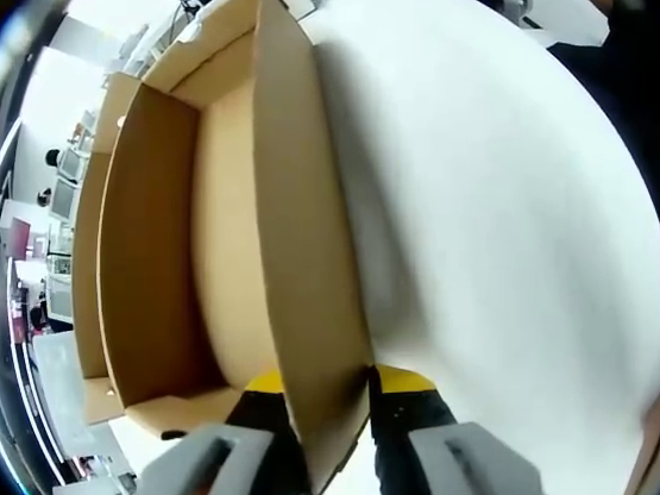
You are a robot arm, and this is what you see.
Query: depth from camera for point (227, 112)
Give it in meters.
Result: about 0.196 m
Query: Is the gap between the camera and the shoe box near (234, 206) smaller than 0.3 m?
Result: yes
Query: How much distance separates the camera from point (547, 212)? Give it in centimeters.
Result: about 9.9 cm
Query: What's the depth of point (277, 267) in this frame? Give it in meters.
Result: about 0.074 m
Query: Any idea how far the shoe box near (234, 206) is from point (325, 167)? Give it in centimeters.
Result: about 8.8 cm
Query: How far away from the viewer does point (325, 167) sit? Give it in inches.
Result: about 4.9 in
